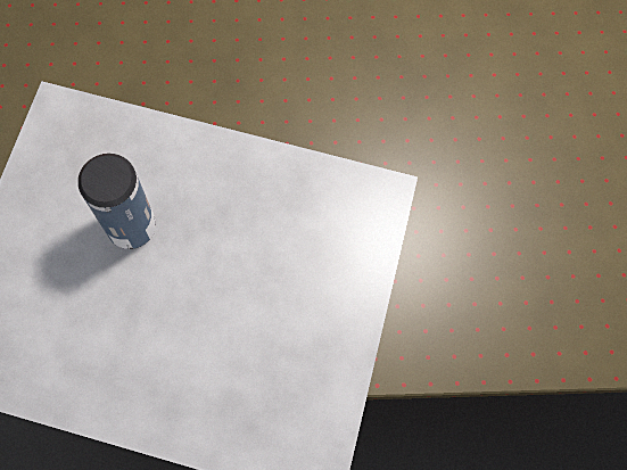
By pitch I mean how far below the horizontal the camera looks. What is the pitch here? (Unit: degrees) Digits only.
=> 71
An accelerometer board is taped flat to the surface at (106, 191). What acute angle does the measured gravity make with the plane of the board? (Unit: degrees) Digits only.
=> 90
